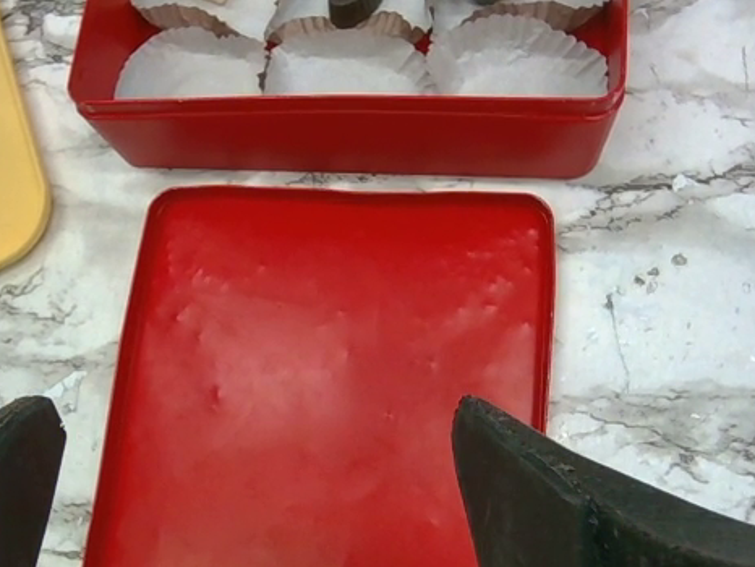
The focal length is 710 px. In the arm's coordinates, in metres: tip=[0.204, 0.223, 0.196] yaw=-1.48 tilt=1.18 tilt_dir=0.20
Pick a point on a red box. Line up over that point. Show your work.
Red box: pixel (404, 135)
Spot straight below the gripper: (368, 479)
Gap right in the image ≈ 0.027 m
Gap up in the image ≈ 0.145 m
Image right, in the arm's axes = (cos(yaw), sin(yaw)) = (cos(-1.48), sin(-1.48)) = (0.091, -0.996)
Image up, in the arm's axes = (-sin(yaw), cos(yaw)) = (0.996, 0.091)
Move = gap right × image right + gap up × image up = 0.027 × (0.091, -0.996) + 0.145 × (0.996, 0.091) = (0.147, -0.014) m
New position = tip + move = (0.204, 0.223) + (0.147, -0.014) = (0.351, 0.209) m
Distance to move = √(0.147² + (-0.014)²) = 0.148 m
Lined up before the move (within 0.02 m)? 0.148 ≥ 0.02, so no
